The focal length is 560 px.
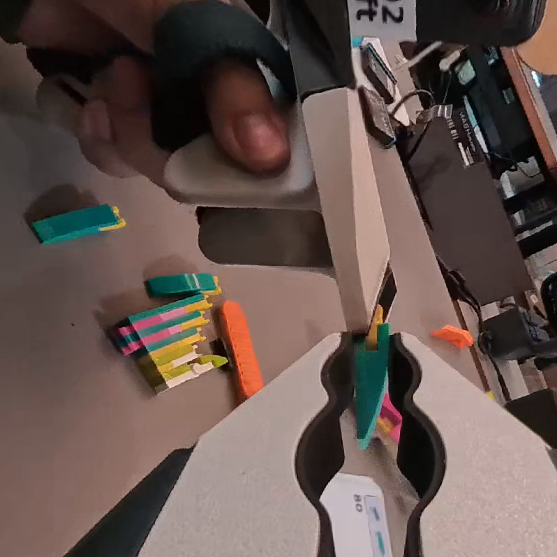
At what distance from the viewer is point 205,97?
0.574ft

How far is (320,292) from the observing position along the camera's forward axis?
0.376 meters

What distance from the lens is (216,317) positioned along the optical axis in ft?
0.944

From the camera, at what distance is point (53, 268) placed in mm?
231

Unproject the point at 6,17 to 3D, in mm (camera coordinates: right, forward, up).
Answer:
(-87, 228, 82)

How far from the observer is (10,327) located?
0.206m

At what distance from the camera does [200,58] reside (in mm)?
172

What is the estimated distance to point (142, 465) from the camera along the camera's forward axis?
21.3cm

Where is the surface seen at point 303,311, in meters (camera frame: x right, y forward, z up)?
(0.018, 0.351, -0.023)

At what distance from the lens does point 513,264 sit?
675 millimetres

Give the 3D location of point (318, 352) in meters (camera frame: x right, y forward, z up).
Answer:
(0.009, 0.122, -0.017)

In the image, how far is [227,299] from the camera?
0.301 m
